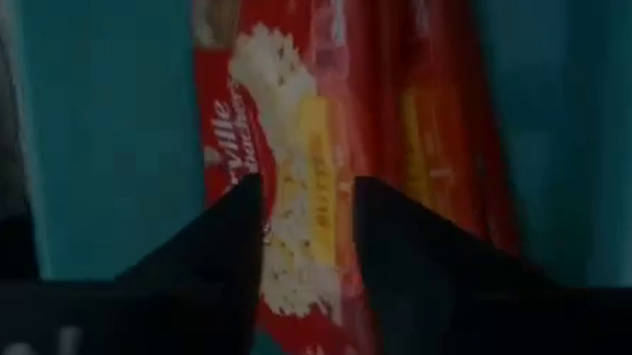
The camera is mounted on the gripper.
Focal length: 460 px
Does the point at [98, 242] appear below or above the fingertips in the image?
below
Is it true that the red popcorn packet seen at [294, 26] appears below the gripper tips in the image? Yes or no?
no
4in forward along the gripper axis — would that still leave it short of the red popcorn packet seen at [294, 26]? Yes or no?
no
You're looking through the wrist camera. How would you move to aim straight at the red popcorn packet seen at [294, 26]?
left 0.1in, then up 1.2in
